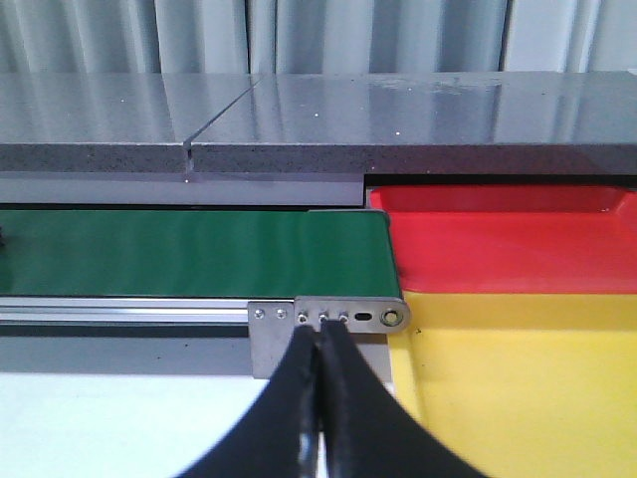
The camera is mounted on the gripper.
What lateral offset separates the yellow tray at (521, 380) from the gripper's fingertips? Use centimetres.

14.5 cm to the right, approximately.

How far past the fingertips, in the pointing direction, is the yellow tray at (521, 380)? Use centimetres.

Roughly 20.0 cm.

